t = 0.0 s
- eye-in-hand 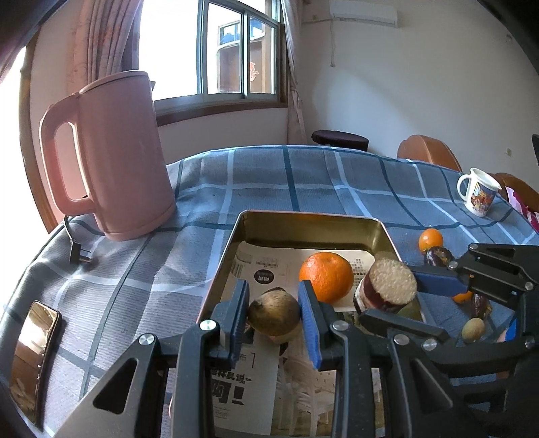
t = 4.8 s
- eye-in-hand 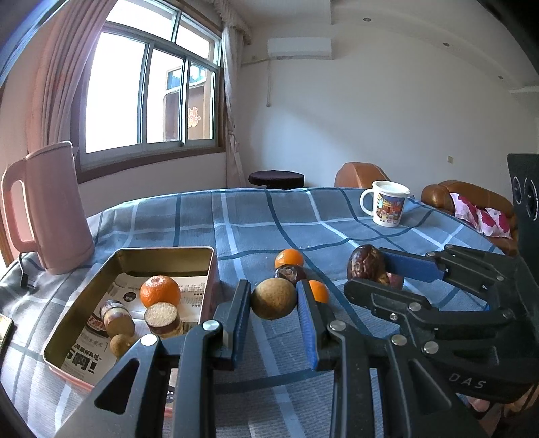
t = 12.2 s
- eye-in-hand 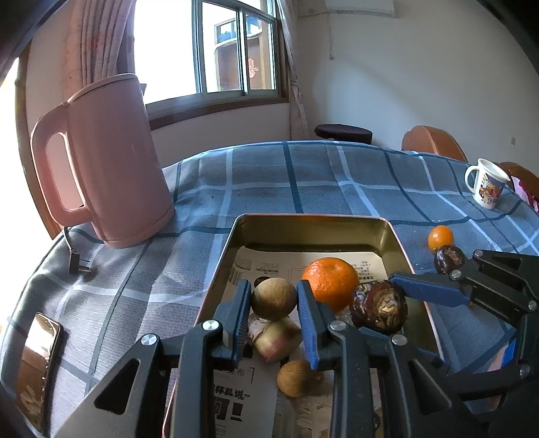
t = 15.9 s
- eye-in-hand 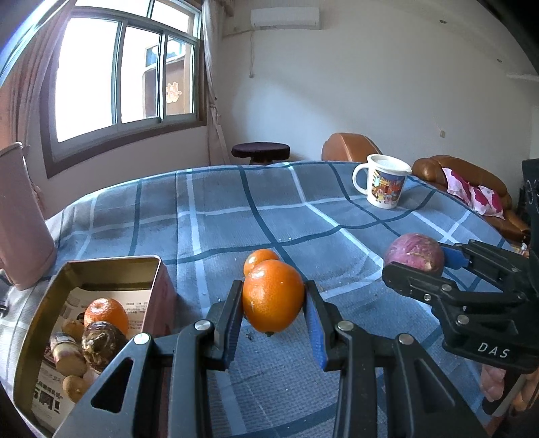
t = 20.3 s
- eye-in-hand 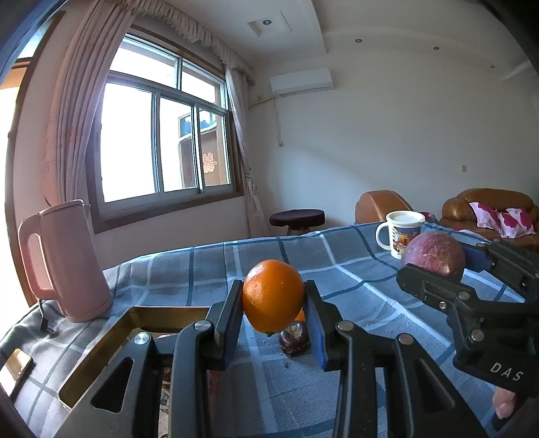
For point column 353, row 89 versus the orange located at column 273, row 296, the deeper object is point column 353, row 89.
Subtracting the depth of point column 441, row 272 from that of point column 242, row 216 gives 96 inches.
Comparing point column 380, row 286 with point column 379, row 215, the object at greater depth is point column 379, row 215.
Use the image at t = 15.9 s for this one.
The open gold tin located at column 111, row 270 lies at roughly 7 inches from the camera.
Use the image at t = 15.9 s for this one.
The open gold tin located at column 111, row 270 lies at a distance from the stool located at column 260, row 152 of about 77 inches.
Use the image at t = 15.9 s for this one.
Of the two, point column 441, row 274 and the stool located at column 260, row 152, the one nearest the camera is point column 441, row 274.
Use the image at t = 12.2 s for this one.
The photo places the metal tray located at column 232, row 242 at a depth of 7 inches.
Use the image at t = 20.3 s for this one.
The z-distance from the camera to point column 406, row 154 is 80 inches.
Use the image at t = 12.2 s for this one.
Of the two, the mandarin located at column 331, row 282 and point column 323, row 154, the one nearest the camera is the mandarin located at column 331, row 282.
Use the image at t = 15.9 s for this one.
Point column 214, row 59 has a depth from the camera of 65 inches.
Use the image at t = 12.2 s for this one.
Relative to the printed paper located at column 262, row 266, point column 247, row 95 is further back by 52 inches.
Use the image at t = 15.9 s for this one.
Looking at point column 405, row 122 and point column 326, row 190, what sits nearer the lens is point column 326, row 190.
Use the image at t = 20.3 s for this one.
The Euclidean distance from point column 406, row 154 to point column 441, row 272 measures 105 inches.
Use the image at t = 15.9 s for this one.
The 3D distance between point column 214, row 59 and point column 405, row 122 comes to 93 inches.
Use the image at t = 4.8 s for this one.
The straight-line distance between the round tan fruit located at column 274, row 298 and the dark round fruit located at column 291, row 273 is 5 inches.
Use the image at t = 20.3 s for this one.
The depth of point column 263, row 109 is 97 inches.
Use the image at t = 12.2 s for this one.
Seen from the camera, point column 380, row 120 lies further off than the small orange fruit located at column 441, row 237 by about 68 inches.
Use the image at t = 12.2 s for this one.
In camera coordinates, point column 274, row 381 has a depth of 4 inches.
